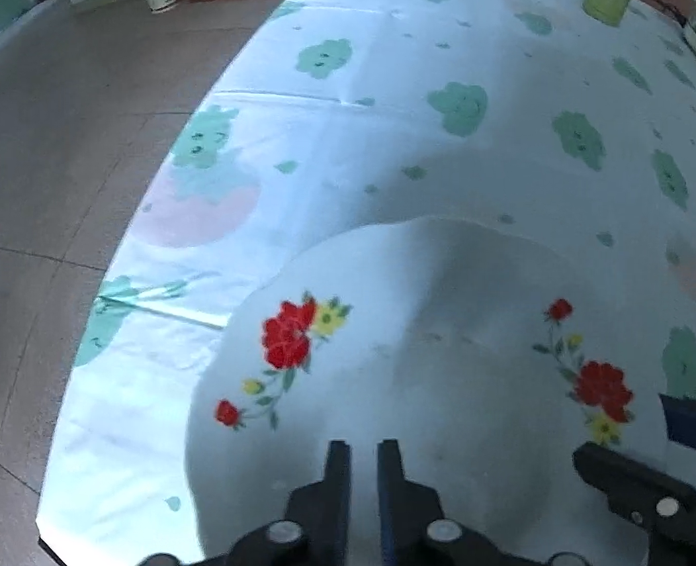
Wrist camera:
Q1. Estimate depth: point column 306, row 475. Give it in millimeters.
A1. Roughly 135 mm from the viewpoint.

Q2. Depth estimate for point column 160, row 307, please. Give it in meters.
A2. Roughly 0.205 m.

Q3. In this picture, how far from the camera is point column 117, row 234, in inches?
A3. Maybe 49.1 in.

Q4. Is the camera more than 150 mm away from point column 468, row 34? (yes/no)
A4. yes

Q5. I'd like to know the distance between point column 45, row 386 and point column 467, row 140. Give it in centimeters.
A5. Around 136.4 cm.

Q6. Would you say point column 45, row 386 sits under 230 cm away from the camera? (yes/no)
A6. yes

